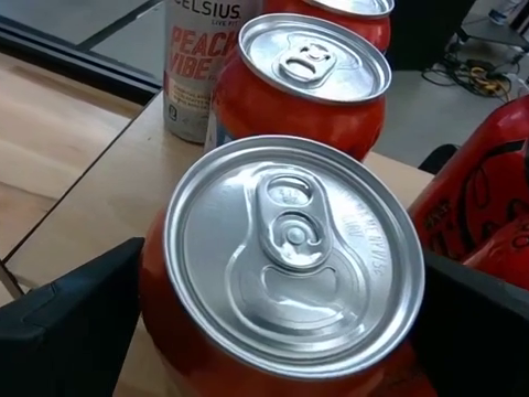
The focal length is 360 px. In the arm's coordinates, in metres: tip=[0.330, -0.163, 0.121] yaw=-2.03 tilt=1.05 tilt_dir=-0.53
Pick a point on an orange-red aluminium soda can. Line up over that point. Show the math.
Orange-red aluminium soda can: pixel (291, 259)
Going straight down, the gripper lands at: (274, 256)
Offset right in the picture ≈ -0.005 m, after correcting for the viewing angle (in raw pixels, the point is right of the landing spot)
Offset up in the picture ≈ -0.020 m
Picture right, in the arm's axes = (cos(yaw), sin(yaw)) = (cos(-2.03), sin(-2.03)) = (-0.443, -0.896)
Picture up, in the arm's axes = (-sin(yaw), cos(yaw)) = (0.896, -0.443)
Move = offset right × picture right + offset up × picture up = -0.005 × (-0.443, -0.896) + (-0.020) × (0.896, -0.443) = (-0.016, 0.013) m
Goal = tip + move = (0.330, -0.163) + (-0.016, 0.013) = (0.314, -0.150) m
Distance to move = √((-0.016)² + 0.013²) = 0.021 m
Lined up to begin with (within 0.02 m)? 0.021 ≥ 0.02, so no
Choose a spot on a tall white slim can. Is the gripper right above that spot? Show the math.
Tall white slim can: pixel (198, 60)
Going straight down, the gripper lands at: (274, 256)
Offset right in the picture ≈ -0.032 m
Offset up in the picture ≈ 0.135 m
Picture right, in the arm's axes = (cos(yaw), sin(yaw)) = (cos(-2.03), sin(-2.03)) = (-0.443, -0.896)
Picture up, in the arm's axes = (-sin(yaw), cos(yaw)) = (0.896, -0.443)
Move = offset right × picture right + offset up × picture up = -0.032 × (-0.443, -0.896) + 0.135 × (0.896, -0.443) = (0.135, -0.031) m
Goal = tip + move = (0.330, -0.163) + (0.135, -0.031) = (0.465, -0.194) m
Distance to move = √(0.135² + (-0.031)²) = 0.139 m
Lined up (within 0.02 m)? 0.139 ≥ 0.02, so no
